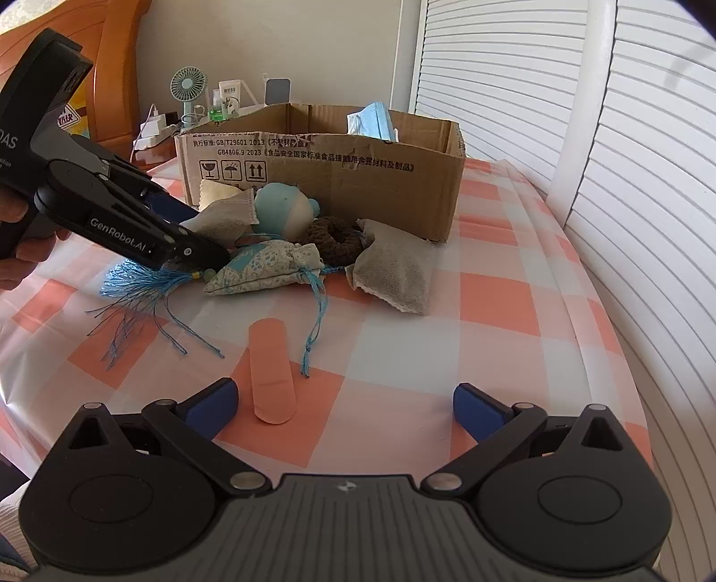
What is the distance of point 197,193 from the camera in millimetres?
285

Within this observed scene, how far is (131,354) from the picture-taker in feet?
0.530

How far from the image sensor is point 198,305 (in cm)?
19.4

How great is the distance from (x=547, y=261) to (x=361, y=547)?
28.6cm

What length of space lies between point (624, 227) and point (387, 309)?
0.311 meters

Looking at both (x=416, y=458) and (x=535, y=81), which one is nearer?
(x=416, y=458)

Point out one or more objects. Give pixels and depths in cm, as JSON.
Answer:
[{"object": "orange plaster", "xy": [271, 381], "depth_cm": 15.7}, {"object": "checked tablecloth", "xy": [492, 287], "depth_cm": 22.2}, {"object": "patterned tasselled sachet", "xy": [264, 273], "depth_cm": 19.5}]

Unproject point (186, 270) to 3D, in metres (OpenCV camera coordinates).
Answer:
(-0.102, -0.024, 0.196)

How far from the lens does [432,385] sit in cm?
15.9

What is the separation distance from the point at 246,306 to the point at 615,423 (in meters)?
0.190

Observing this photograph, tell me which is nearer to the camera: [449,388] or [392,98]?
[449,388]

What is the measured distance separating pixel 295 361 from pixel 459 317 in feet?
0.337

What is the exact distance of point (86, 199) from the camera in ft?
0.385

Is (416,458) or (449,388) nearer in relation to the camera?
(416,458)

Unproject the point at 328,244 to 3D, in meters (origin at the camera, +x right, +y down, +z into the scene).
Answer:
(-0.012, -0.042, 0.221)

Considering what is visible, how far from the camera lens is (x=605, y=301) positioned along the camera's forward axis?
31.4 cm

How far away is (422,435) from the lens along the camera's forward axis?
0.137 m

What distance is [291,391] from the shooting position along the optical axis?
6.06 inches
